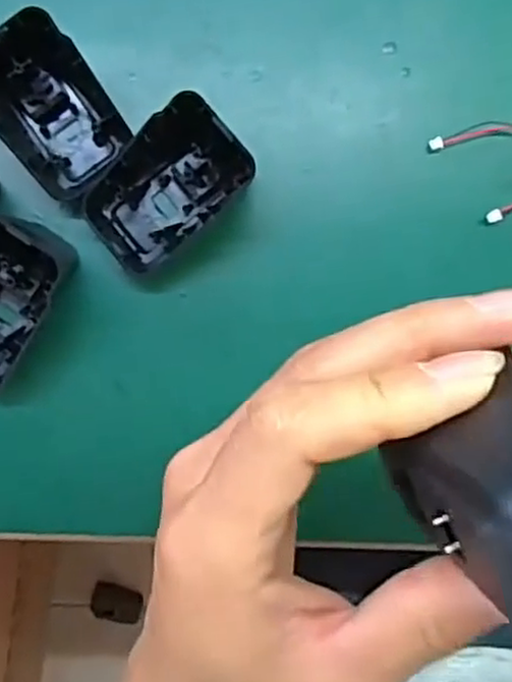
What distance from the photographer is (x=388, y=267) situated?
295 millimetres

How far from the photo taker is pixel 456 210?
0.975ft

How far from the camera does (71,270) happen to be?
29.3 cm

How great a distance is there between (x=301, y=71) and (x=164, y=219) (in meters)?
0.086

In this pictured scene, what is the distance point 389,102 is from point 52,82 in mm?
142

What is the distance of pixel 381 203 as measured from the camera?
295 mm

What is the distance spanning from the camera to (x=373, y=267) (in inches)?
11.64

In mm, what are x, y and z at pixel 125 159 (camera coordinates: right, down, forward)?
(-52, -72, 270)

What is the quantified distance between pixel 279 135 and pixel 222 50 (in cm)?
4.6

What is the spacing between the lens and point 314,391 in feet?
0.521

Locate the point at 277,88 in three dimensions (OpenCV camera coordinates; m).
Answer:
(0.009, -0.109, 0.295)

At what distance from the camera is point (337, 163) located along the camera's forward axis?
0.970 feet

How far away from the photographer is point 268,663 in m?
0.182

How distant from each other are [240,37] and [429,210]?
10.9 centimetres

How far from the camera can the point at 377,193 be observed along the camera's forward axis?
29.5cm

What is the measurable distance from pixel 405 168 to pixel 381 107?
0.092ft

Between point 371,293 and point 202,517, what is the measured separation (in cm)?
15.3

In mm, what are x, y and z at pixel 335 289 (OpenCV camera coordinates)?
(32, -23, 297)
